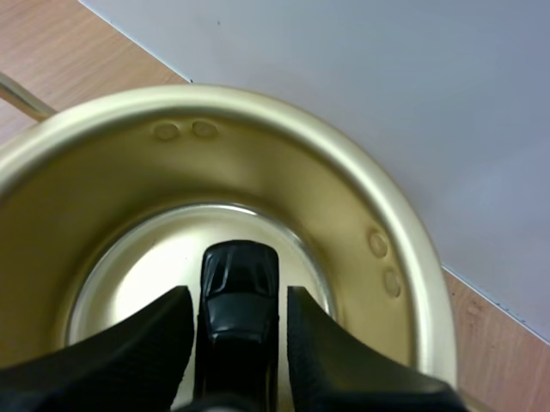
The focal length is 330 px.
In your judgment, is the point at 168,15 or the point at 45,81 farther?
the point at 45,81

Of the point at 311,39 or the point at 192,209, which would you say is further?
the point at 192,209

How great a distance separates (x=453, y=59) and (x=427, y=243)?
0.179 ft

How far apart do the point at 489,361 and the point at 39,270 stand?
0.684 feet

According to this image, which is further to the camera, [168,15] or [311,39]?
[168,15]

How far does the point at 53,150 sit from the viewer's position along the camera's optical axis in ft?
0.35

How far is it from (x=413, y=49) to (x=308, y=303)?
0.09m

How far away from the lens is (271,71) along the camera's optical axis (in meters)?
0.15

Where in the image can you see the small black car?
(241, 267)

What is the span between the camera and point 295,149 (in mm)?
116

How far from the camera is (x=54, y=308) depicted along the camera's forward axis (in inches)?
5.62

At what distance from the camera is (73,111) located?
11.1cm

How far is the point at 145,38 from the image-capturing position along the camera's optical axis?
0.20 metres

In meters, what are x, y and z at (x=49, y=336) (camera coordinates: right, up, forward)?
(-0.097, -0.054, 0.141)

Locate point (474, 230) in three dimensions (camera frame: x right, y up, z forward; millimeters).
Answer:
(87, -9, 146)

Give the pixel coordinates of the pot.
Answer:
[284, 164]

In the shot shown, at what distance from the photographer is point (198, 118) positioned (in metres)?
0.12

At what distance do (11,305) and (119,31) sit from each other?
0.595 feet

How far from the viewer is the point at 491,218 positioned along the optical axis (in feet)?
0.44
